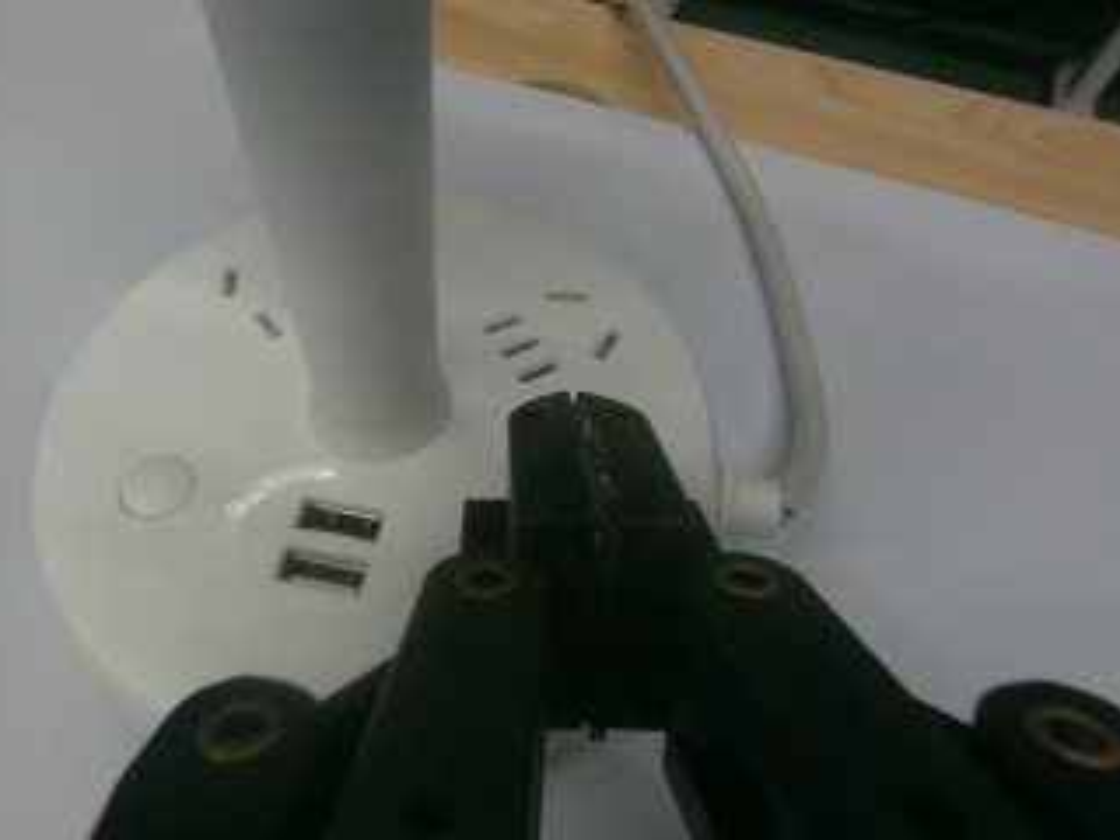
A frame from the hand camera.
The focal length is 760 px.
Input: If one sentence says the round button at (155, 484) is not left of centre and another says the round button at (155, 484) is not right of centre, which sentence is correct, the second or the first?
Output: the second
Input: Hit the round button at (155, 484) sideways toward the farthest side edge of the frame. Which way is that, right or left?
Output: right
